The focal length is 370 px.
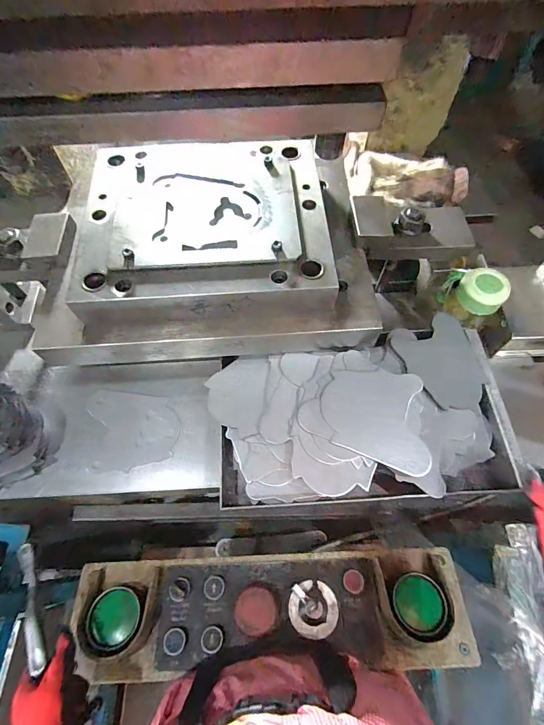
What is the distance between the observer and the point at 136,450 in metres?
0.552

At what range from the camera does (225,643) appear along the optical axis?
50.1cm

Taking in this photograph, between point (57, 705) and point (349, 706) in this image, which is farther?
point (57, 705)

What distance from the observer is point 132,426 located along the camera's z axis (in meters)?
0.567

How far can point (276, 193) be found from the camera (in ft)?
1.654

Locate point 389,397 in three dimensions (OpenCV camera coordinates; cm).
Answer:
(15.7, 4.7, 49.2)

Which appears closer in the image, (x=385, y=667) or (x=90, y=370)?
(x=385, y=667)

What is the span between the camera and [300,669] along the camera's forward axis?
390mm

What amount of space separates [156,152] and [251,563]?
0.633 metres

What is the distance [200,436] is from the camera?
0.567 metres

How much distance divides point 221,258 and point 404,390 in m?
0.295

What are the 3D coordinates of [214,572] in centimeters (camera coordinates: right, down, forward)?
(-8.7, 31.4, 54.9)

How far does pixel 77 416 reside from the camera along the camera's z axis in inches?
22.54

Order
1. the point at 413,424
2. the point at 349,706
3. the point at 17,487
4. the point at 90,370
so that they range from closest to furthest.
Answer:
the point at 349,706, the point at 413,424, the point at 17,487, the point at 90,370

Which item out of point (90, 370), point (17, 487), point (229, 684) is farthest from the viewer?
point (90, 370)

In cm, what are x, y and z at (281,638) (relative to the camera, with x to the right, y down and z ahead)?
(1.4, 37.9, 50.5)

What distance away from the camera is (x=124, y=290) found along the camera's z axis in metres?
0.435

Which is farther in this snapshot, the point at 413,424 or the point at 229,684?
the point at 413,424

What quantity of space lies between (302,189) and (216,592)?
58.9 cm

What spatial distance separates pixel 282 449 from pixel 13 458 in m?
0.374

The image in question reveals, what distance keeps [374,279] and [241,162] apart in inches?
11.99

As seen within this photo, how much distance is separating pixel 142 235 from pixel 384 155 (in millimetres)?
544

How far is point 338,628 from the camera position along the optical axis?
51.0 cm
